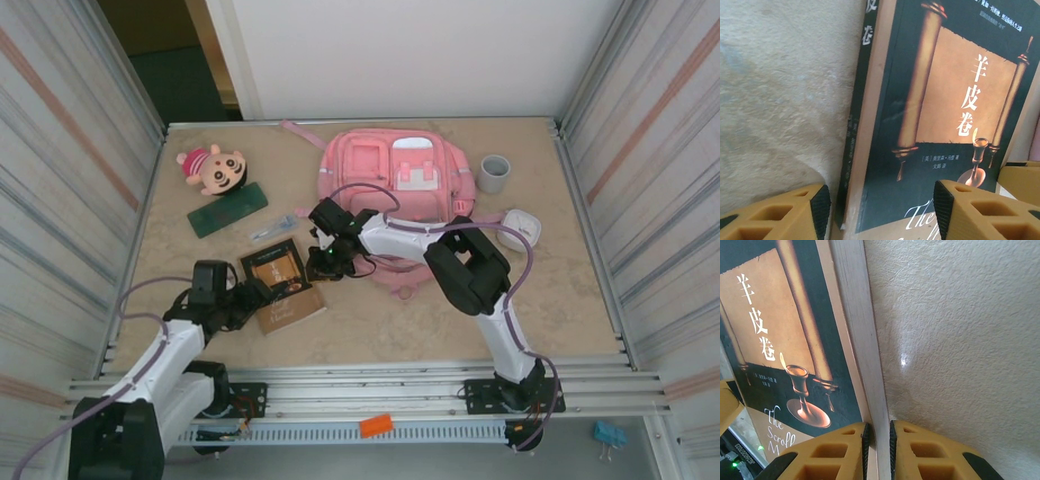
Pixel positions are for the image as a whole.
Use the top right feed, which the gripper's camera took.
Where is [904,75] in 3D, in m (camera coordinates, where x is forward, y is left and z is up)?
(0.082, -0.011, 0.018)

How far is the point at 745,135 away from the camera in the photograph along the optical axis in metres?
0.07

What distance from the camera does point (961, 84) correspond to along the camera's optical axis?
0.338 ft

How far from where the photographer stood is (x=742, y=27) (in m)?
0.07

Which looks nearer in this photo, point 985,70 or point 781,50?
point 781,50

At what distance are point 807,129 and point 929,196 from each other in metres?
0.08

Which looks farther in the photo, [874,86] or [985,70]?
[985,70]

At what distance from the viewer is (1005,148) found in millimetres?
150

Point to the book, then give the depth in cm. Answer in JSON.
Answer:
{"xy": [945, 100], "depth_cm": 9.9}

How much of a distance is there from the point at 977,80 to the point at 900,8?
6.1 cm

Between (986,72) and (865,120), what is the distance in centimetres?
8.0

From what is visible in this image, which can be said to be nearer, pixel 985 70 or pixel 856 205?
pixel 856 205

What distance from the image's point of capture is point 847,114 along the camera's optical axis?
0.09 m

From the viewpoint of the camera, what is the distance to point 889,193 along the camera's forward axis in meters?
0.09

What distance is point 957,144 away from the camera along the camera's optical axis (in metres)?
0.11

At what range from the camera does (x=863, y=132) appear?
0.08 metres

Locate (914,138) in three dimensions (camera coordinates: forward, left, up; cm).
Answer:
(9.3, -1.7, -0.9)

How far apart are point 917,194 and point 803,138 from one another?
0.07 metres
